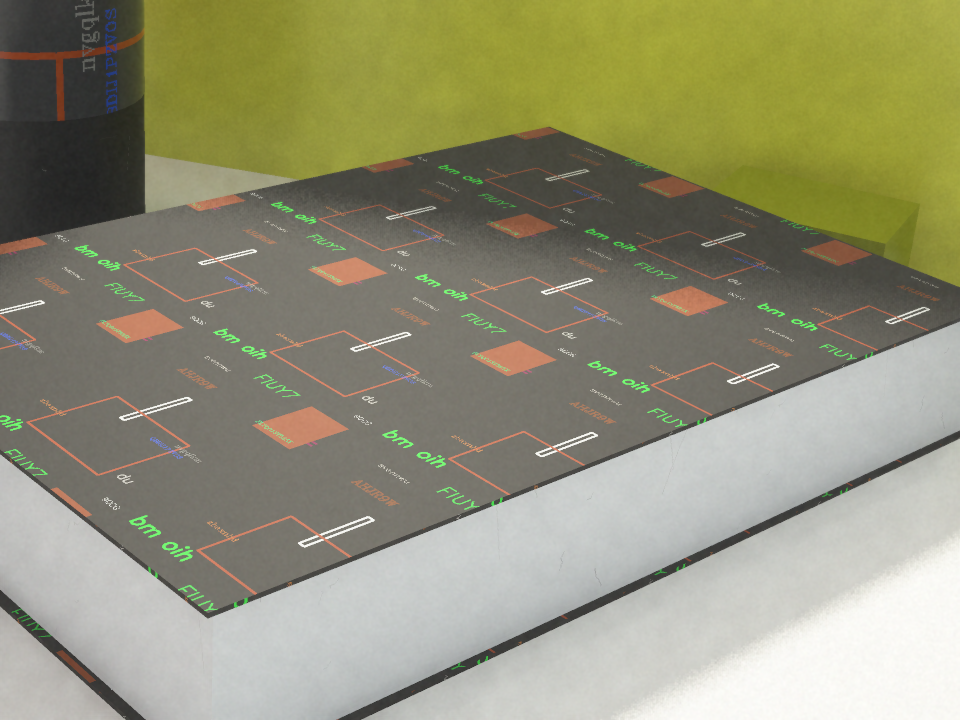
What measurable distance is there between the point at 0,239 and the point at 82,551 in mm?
187

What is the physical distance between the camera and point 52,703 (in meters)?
0.299

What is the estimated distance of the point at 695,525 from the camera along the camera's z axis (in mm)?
353

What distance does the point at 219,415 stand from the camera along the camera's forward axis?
0.325m

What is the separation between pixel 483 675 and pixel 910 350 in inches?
5.19

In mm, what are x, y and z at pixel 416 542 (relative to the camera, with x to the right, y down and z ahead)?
(-11, 31, 296)

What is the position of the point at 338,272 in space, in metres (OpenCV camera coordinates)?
(-0.031, -0.019, 0.391)

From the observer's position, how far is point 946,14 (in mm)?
473

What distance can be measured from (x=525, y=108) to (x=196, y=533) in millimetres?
257

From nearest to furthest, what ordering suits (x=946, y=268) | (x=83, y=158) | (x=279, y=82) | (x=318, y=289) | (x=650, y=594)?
(x=650, y=594) < (x=318, y=289) < (x=83, y=158) < (x=946, y=268) < (x=279, y=82)

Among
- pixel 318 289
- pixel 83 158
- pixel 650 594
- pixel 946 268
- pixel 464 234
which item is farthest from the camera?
pixel 946 268

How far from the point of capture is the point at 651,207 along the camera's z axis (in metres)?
0.445

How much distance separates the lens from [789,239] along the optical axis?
1.414ft

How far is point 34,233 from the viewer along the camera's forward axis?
46.3 centimetres

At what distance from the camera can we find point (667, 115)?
0.505 metres

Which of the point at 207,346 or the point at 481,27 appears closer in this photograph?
the point at 207,346

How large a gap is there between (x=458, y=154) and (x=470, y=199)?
3.5cm

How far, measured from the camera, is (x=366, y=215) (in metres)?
0.424

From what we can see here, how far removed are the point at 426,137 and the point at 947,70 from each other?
15.1 centimetres

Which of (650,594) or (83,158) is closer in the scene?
(650,594)

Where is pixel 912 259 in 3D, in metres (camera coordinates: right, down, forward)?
(0.123, -0.029, 0.502)

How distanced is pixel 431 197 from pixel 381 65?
3.80 inches
